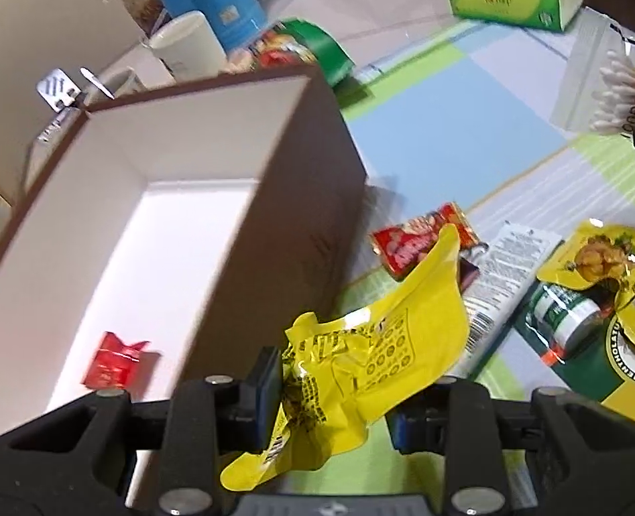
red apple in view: No
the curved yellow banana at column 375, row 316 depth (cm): No curved yellow banana visible
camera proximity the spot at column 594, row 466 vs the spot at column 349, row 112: spot at column 594, row 466
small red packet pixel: column 116, row 359
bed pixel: Bed not visible
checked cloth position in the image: column 475, row 105
